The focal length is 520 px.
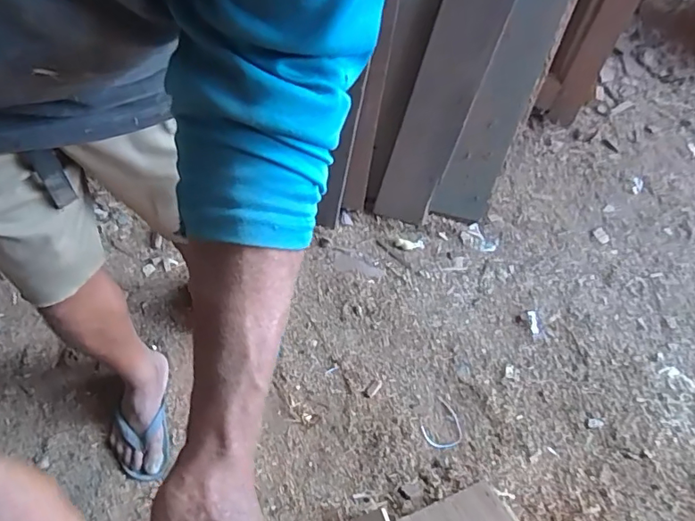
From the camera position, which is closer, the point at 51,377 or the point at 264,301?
the point at 264,301

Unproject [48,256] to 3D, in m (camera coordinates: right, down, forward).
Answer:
(-0.339, -0.004, 0.552)

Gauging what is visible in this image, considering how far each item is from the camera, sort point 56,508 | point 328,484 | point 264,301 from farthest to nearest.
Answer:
point 328,484
point 264,301
point 56,508

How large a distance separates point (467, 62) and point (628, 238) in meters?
0.609

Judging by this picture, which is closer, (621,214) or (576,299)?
(576,299)

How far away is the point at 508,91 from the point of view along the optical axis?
1.171m

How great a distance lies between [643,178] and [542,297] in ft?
1.483

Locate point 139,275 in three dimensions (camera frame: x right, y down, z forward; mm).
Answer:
(-480, 36, 1138)

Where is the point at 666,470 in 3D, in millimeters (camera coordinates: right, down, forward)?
(625, 422, 1054)

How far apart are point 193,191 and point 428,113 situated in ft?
3.220

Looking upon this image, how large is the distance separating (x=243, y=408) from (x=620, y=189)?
1.369 m

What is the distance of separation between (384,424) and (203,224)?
0.834 metres

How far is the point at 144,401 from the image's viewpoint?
0.913 metres

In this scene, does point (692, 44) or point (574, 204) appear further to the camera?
point (692, 44)

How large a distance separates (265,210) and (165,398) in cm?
82.8

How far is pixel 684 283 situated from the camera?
4.309ft

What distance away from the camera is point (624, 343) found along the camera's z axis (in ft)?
3.950

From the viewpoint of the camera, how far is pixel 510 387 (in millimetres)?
1110

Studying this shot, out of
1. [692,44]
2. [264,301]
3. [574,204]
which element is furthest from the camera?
[692,44]

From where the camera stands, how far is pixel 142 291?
1119 mm

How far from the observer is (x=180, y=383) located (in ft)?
3.365

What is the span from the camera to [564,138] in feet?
4.767

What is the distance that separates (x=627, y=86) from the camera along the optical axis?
1605mm
